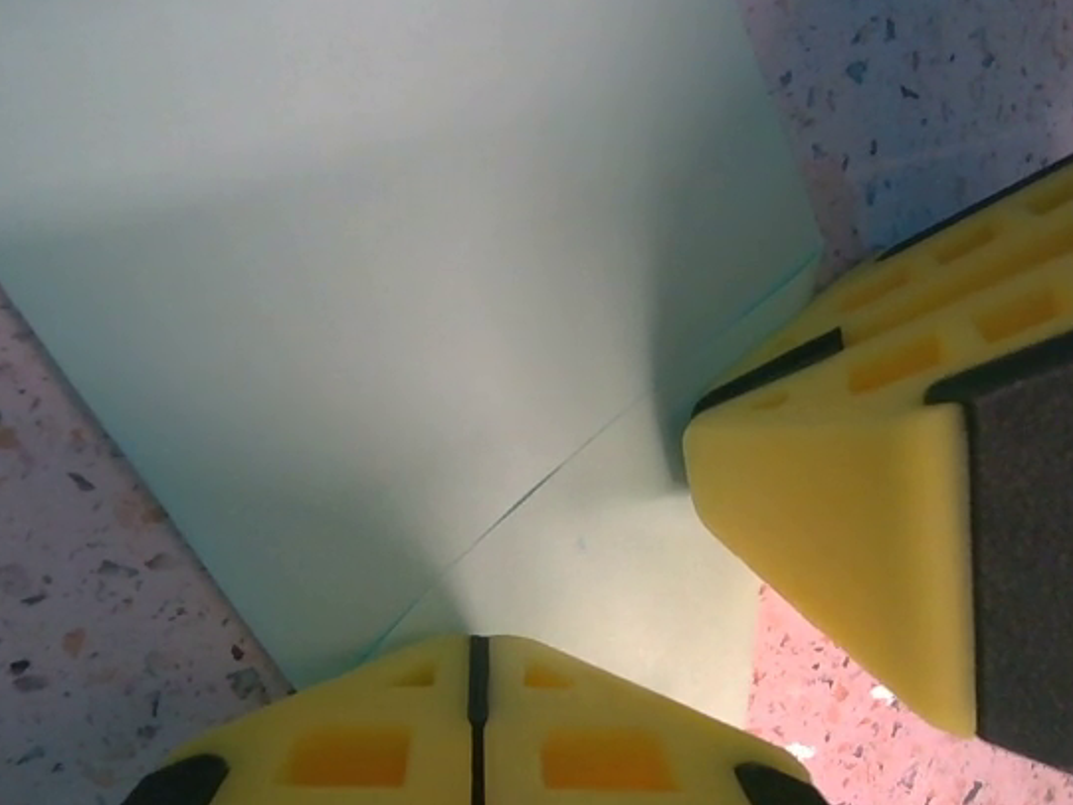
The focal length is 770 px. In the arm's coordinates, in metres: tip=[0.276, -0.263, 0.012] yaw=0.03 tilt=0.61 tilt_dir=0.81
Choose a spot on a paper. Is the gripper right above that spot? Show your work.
Paper: pixel (392, 216)
Where the gripper would land: (467, 664)
Offset right in the picture ≈ -0.010 m
Offset up in the picture ≈ 0.055 m
Picture right, in the arm's axes = (cos(yaw), sin(yaw)) = (cos(0.03), sin(0.03)) = (1.000, 0.030)
Picture up, in the arm's axes = (-sin(yaw), cos(yaw)) = (-0.030, 1.000)
Move = offset right × picture right + offset up × picture up = -0.010 × (1.000, 0.030) + 0.055 × (-0.030, 1.000) = (-0.012, 0.055) m
New position = tip + move = (0.276, -0.263) + (-0.012, 0.055) = (0.264, -0.208) m
Length of the move = √((-0.012)² + 0.055²) = 0.056 m
Lined up (within 0.02 m)? 0.056 ≥ 0.02, so no
